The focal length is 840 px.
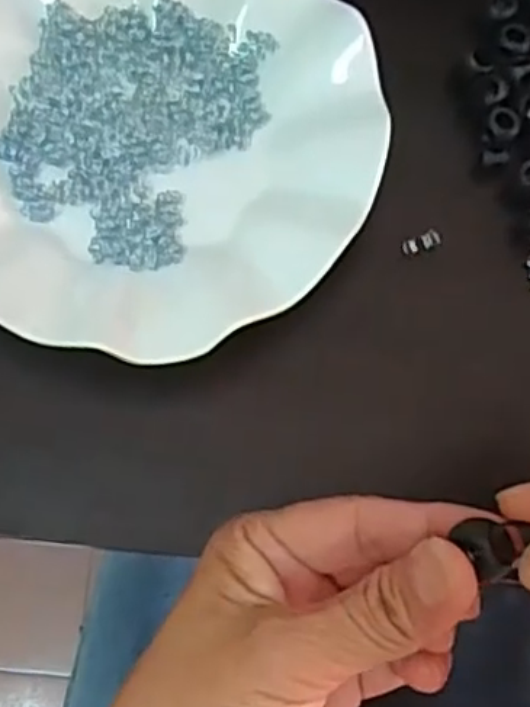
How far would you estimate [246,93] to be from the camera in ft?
1.12

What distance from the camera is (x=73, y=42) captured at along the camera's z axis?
0.34 metres

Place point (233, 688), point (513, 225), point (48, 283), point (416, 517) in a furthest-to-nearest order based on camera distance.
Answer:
1. point (513, 225)
2. point (48, 283)
3. point (416, 517)
4. point (233, 688)

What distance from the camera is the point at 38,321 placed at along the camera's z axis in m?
0.30

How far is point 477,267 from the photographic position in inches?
13.20

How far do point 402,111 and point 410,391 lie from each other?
0.383ft

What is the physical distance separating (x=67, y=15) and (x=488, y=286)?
20.0cm

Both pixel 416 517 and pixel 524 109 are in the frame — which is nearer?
pixel 416 517

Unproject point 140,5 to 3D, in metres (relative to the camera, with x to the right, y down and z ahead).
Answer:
(-0.051, -0.141, 0.346)

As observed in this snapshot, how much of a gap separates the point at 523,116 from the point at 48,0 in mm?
195

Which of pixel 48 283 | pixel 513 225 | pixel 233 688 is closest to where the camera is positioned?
pixel 233 688

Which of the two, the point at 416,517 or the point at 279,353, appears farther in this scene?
the point at 279,353

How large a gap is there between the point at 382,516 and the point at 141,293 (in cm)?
13.0

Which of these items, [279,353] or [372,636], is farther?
[279,353]

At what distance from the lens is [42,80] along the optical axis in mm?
336

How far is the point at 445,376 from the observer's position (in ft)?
1.09

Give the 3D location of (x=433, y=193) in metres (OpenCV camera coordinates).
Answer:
(0.067, -0.064, 0.347)

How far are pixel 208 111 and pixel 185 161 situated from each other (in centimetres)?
2.4

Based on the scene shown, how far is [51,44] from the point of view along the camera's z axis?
0.34 metres

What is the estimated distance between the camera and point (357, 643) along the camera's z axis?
208mm

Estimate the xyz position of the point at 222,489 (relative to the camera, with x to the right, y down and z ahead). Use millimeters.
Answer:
(-16, 53, 323)

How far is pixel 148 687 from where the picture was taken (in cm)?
21.6

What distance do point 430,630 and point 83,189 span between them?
0.21m
